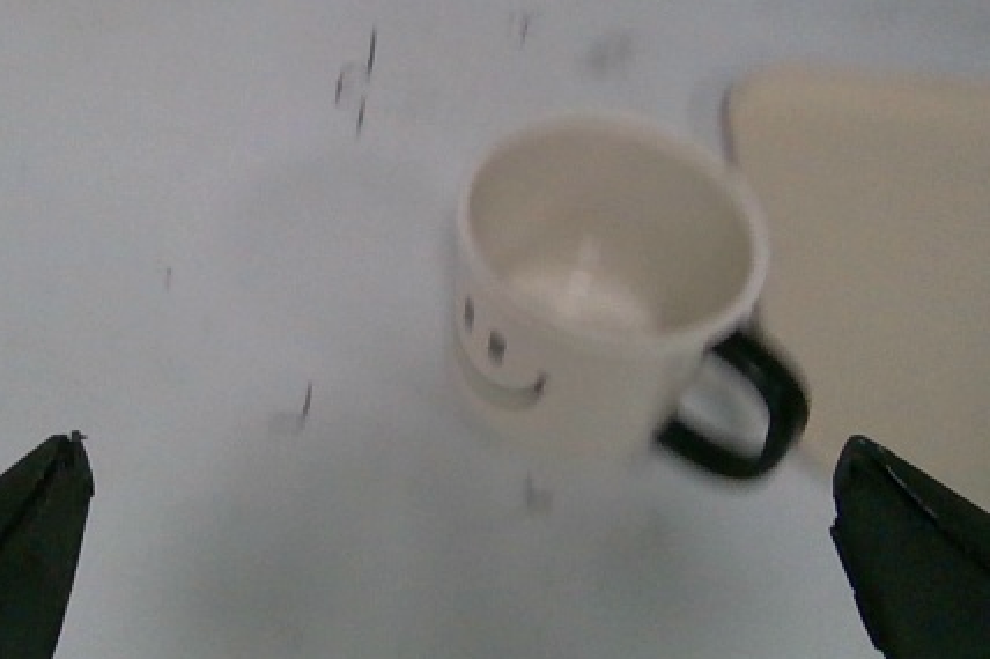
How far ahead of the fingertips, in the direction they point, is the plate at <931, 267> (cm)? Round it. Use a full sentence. Projected onto the approach axis, the distance from the fingertips to the plate at <931, 267> comes to 24 centimetres.
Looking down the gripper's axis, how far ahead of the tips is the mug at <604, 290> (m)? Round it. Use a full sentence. Along the tool axis, the mug at <604, 290> sits beyond the tool tip by 0.23 metres.
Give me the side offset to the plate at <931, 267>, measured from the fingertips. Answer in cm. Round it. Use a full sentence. Lining my fingers up with the plate at <931, 267> takes a sideways move of 23 centimetres right.
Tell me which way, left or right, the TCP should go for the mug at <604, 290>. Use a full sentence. To line up with the mug at <604, 290>, the gripper must shift right.
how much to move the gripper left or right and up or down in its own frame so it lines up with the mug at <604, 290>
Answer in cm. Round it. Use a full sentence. Aligning the claw with the mug at <604, 290> in the gripper's frame takes 9 centimetres right and 13 centimetres down.
